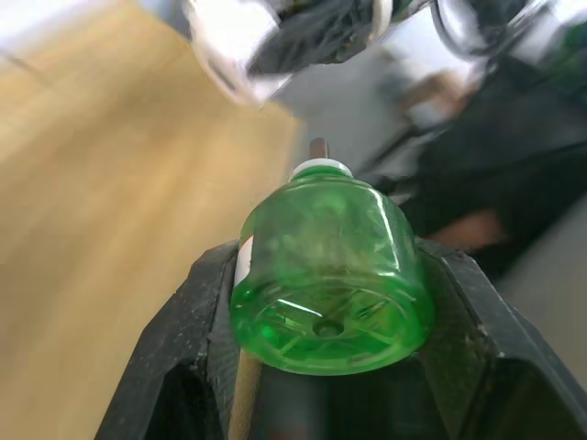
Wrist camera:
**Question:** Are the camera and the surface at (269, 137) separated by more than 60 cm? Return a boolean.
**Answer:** False

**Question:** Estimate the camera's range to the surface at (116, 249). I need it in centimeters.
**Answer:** 26.4 cm or so.

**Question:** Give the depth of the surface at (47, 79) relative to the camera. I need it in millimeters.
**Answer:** I'd say 313 mm.

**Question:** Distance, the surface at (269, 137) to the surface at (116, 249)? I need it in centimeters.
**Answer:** Looks like 25.1 cm.

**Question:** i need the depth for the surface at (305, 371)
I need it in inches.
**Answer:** About 3.4 in from the camera.

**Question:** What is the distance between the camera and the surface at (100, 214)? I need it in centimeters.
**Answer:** Depth: 27.1 cm.

